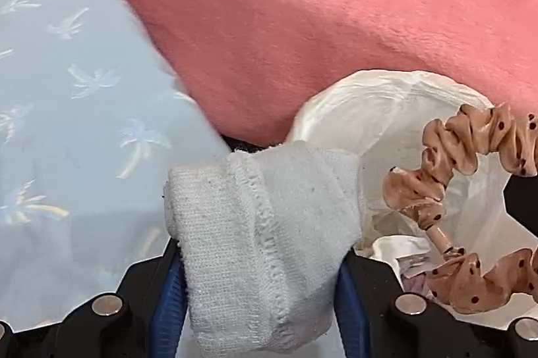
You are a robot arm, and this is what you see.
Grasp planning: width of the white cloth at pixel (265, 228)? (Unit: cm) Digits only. 4.2
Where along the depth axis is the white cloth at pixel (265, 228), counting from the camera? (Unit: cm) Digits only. 9.5
